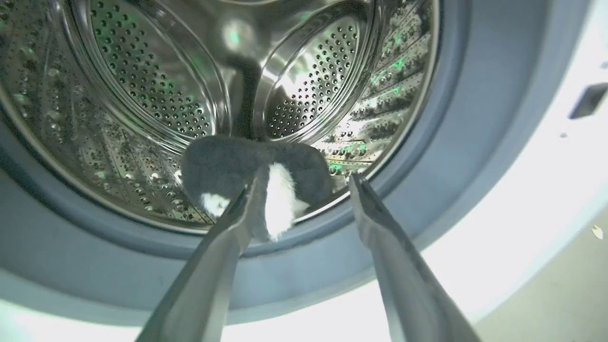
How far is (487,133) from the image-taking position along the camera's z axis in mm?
159

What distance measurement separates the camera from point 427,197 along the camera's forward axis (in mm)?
202

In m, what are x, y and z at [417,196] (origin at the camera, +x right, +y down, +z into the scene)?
(0.106, 0.029, 0.210)

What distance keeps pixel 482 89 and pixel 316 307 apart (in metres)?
0.235

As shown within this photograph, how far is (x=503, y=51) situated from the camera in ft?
0.448

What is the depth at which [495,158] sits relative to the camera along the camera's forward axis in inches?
6.16

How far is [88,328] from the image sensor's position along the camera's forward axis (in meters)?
0.183

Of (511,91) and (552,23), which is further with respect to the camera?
(511,91)

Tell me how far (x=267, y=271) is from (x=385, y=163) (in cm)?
16.5

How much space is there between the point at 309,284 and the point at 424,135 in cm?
17.5

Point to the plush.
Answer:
(218, 166)

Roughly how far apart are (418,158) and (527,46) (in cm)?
11.5

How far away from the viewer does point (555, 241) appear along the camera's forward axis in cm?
20.3

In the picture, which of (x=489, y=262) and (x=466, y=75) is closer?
(x=466, y=75)

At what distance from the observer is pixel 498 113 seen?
150 millimetres

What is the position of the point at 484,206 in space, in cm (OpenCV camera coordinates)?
(15.3, 3.5, 18.9)

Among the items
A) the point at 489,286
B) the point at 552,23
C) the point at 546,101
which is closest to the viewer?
the point at 552,23

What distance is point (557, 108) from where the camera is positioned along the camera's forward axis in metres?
0.141
